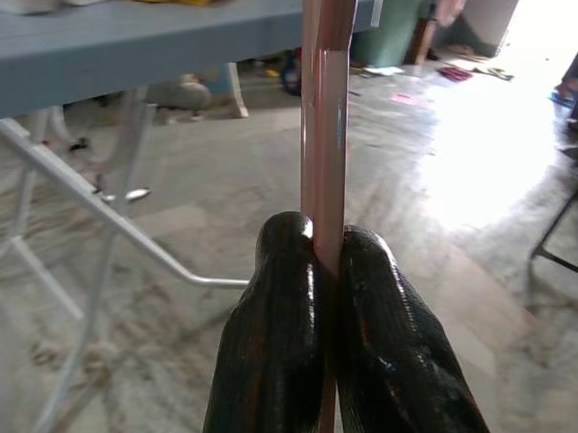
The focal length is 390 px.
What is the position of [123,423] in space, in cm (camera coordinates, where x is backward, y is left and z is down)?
(-76.6, 33.0, 41.1)

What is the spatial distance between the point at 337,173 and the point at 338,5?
0.031 meters

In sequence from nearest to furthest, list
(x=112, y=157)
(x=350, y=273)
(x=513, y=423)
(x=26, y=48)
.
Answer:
(x=350, y=273), (x=26, y=48), (x=112, y=157), (x=513, y=423)

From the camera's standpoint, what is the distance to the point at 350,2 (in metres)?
0.069

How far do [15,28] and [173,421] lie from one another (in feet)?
2.407

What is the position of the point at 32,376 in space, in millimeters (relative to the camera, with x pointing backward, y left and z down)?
(-809, 536, 335)

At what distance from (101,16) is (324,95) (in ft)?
1.176

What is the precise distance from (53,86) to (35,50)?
2.6cm

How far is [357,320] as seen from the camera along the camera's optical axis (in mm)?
63

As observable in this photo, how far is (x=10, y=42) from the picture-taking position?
10.86 inches

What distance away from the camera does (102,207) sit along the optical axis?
0.580 metres

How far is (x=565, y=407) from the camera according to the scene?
852 mm

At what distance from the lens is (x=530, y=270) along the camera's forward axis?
3.836 feet

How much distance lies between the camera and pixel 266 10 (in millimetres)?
432

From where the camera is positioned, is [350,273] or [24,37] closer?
[350,273]

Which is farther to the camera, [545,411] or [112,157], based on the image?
[545,411]

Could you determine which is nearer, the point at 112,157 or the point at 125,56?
the point at 125,56

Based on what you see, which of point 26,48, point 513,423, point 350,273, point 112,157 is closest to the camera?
point 350,273

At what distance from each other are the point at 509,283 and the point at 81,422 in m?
1.136

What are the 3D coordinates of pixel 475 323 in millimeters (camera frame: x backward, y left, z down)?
(-993, -488, 279)

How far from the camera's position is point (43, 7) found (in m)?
0.326

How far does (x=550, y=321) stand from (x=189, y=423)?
37.40 inches

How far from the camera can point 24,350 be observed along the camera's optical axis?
2.762 feet
